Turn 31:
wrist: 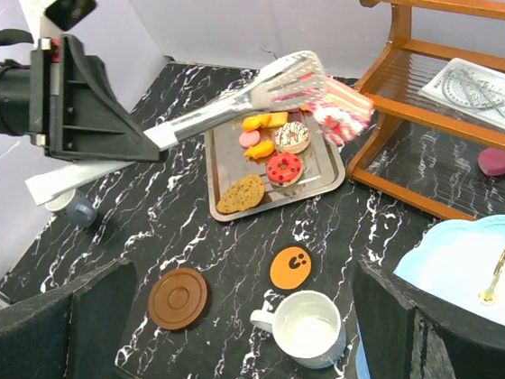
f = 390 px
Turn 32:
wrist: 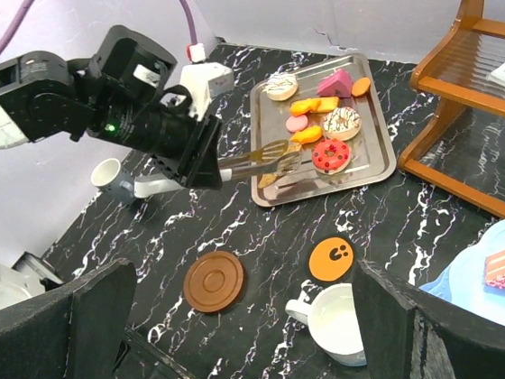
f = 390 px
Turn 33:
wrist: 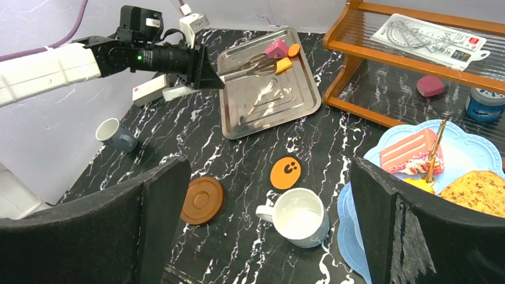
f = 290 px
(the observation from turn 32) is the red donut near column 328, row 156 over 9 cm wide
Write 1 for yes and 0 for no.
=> 0
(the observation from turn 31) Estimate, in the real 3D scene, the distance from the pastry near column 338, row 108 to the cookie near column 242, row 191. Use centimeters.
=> Roughly 38.6 cm.
